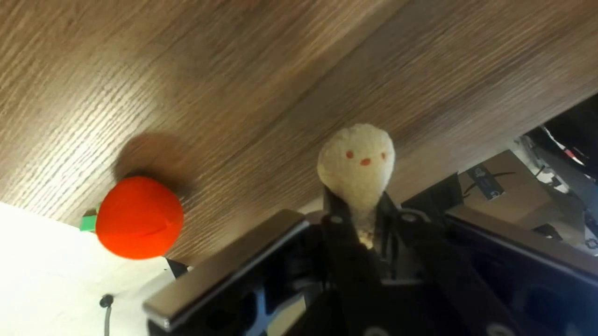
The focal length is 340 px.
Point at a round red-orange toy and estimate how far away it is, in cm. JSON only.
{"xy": [140, 213], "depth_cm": 20.4}
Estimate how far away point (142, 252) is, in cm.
20.8
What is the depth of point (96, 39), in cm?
16.4
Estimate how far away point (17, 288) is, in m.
1.509
